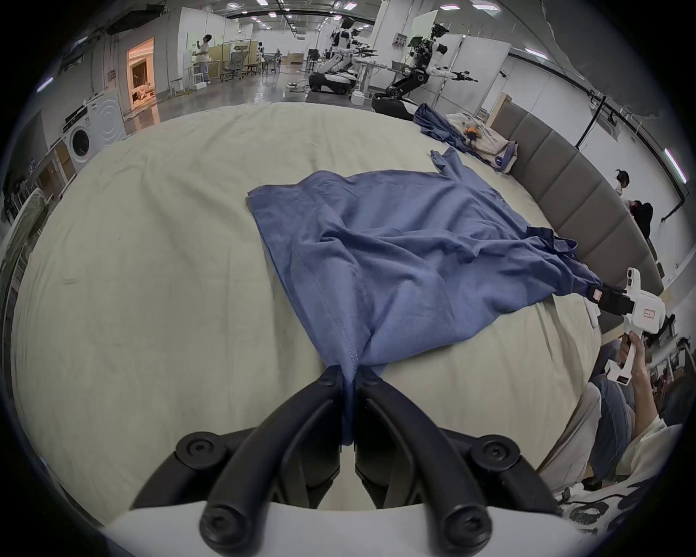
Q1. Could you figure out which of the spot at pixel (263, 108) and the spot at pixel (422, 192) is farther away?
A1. The spot at pixel (263, 108).

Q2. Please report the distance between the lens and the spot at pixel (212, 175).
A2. 273 mm.

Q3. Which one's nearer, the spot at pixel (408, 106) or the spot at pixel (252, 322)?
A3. The spot at pixel (252, 322).

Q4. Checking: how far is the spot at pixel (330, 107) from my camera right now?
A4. 599 mm.

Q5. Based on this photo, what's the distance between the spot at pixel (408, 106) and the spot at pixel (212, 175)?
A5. 2476 mm.

